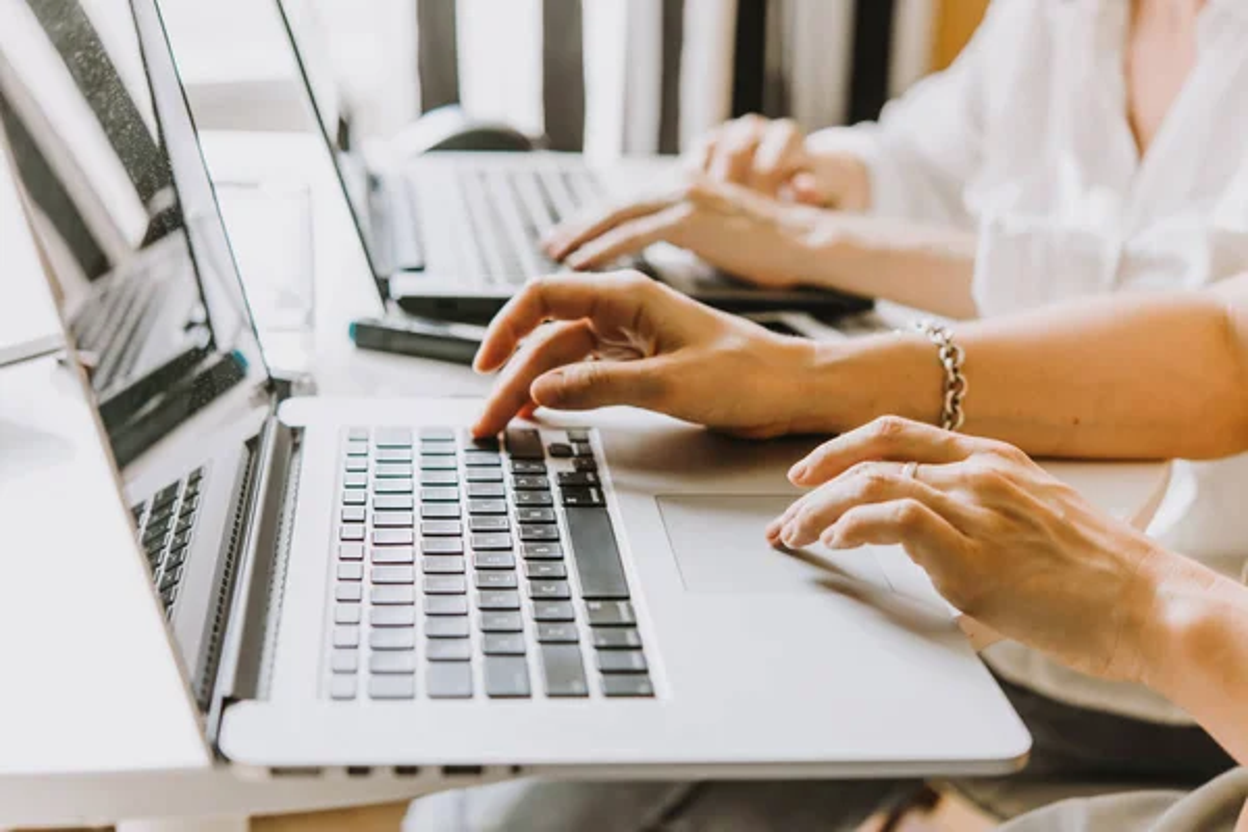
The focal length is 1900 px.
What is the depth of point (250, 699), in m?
0.685
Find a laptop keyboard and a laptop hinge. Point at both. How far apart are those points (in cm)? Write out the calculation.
Laptop keyboard: pixel (477, 570), depth ~ 76.9 cm
Laptop hinge: pixel (258, 575), depth ~ 75.1 cm
Difference in the image plane ~ 8.5 cm
Depth difference = 76.9 - 75.1 = 1.8 cm
Distance = sqrt(difference in the image plane**2 + depth difference**2) = sqrt(8.5**2 + 1.8**2) = 8.7 cm
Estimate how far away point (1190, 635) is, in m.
0.772
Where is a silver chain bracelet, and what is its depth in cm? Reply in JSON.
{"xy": [949, 371], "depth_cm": 92.4}
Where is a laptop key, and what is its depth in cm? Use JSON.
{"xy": [595, 554], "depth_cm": 78.9}
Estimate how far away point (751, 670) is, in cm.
71.0
